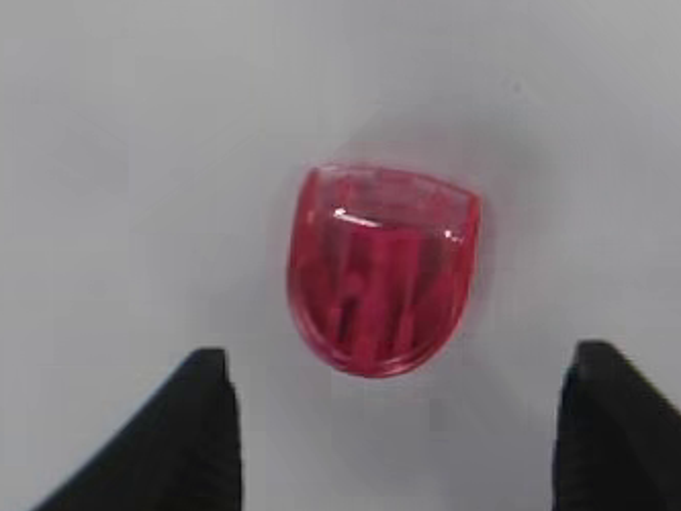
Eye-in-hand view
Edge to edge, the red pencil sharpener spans 37 mm.
